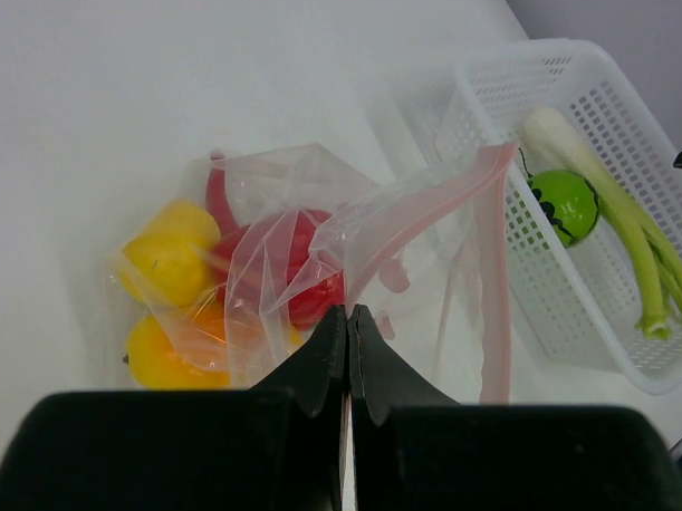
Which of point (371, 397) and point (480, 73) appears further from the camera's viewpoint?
point (480, 73)

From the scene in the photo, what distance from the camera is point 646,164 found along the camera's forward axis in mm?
503

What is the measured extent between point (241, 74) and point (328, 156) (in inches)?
4.70

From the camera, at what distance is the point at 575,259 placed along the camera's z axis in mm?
511

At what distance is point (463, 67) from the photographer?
15.96 inches

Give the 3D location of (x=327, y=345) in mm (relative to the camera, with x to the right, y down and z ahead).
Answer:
(-3, 22, 104)

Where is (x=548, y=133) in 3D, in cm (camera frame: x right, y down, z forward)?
(24.3, -14.3, 50.7)

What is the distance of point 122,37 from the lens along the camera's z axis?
1.311ft

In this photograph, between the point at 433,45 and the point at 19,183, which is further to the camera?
the point at 433,45

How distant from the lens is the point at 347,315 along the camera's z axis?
0.133 metres

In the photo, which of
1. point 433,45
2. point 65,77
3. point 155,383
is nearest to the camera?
point 155,383

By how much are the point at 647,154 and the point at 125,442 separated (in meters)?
0.614

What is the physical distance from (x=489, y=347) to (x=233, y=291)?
0.262 m

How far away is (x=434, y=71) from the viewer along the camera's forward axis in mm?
547

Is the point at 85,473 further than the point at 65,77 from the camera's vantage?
No

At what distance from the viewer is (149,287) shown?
28.2cm

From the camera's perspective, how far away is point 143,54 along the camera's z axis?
402 mm

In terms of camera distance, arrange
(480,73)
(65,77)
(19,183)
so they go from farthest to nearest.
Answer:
(480,73)
(65,77)
(19,183)

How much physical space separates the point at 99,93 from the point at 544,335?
1.530ft

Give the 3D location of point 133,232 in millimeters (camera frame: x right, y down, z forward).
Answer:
(-162, -18, 339)

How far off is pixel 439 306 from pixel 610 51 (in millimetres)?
485

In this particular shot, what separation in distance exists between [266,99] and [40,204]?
0.721ft

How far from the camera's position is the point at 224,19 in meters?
0.453
